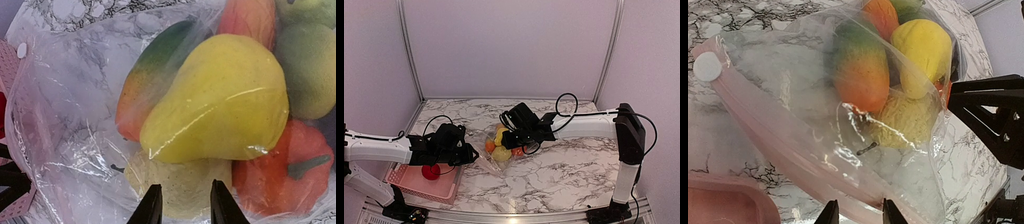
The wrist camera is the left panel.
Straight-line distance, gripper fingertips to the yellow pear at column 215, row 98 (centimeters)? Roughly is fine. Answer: 5 cm, roughly.
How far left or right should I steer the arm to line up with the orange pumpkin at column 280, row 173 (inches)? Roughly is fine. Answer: That's 2 in to the right.
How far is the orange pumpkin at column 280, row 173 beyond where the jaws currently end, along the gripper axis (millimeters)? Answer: The orange pumpkin at column 280, row 173 is 12 mm ahead.
